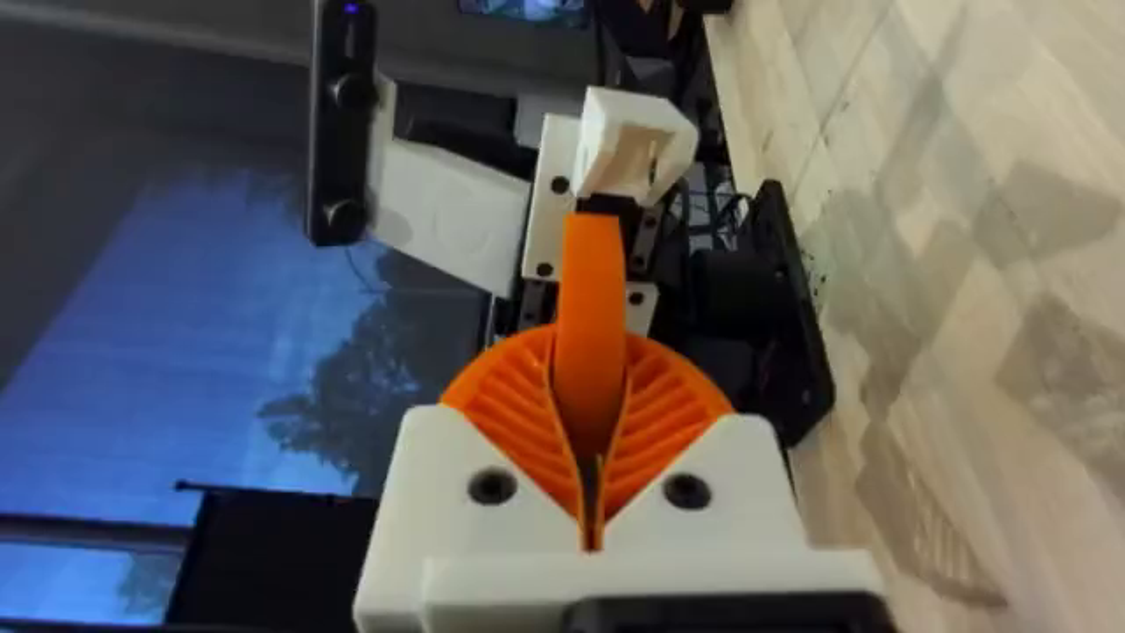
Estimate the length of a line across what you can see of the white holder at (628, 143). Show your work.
True span: about 3.9 cm
Edges: (628, 196), (644, 96)
Span in pixels = sqrt((644 - 628)^2 + (196 - 96)^2) = 101 px
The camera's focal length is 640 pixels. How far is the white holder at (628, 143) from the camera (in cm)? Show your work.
Depth = focal length * true span / span in pixels = 640 * 3.9 / 101 = 24.7 cm
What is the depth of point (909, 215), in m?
0.339
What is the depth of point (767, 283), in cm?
43.8
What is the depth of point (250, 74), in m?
2.797
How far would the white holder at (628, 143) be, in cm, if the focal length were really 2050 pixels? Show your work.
Depth = focal length * true span / span in pixels = 2050 * 3.9 / 101 = 79.2 cm
